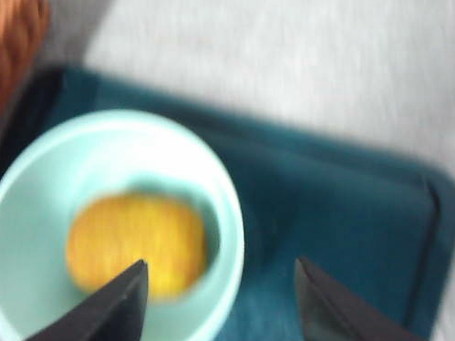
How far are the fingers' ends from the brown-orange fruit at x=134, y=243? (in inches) 3.1in
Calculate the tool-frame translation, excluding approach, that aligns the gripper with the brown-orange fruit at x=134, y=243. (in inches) left: 1.6in / down: 1.1in
